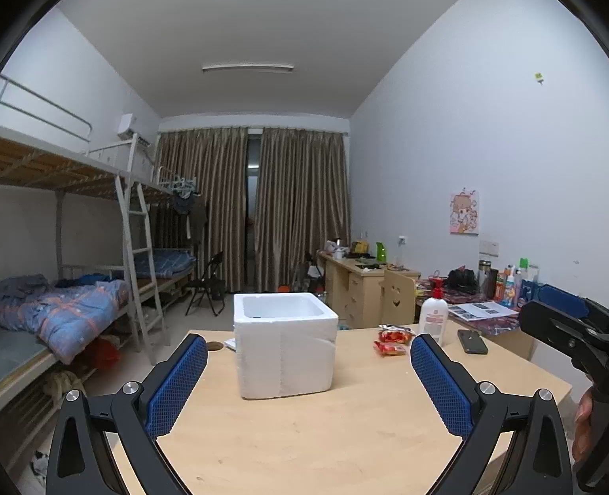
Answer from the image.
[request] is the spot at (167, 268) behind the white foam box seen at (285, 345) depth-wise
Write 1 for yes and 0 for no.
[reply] 1
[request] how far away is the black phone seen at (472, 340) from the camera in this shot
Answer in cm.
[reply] Approx. 56.2 cm
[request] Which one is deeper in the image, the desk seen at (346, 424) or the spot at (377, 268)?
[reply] The spot at (377, 268)
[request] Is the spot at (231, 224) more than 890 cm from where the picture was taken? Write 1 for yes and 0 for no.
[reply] 0
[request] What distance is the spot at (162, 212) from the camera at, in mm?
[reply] Approx. 3508 mm
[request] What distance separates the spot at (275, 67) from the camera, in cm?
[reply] Approx. 239.3 cm
